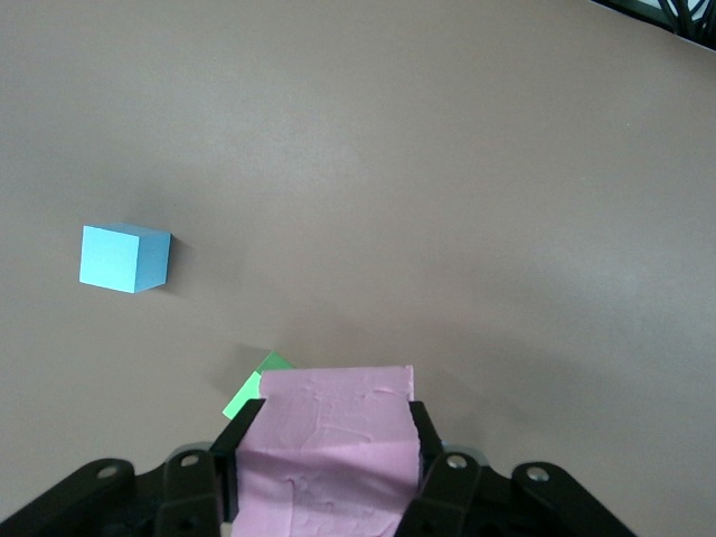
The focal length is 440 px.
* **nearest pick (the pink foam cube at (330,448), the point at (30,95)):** The pink foam cube at (330,448).
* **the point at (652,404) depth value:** 0.46 m.
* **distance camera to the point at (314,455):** 0.13 m.
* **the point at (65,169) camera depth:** 0.48 m.
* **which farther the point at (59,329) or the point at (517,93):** The point at (59,329).
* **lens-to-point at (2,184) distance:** 0.49 m.
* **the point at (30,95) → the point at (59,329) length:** 0.27 m.
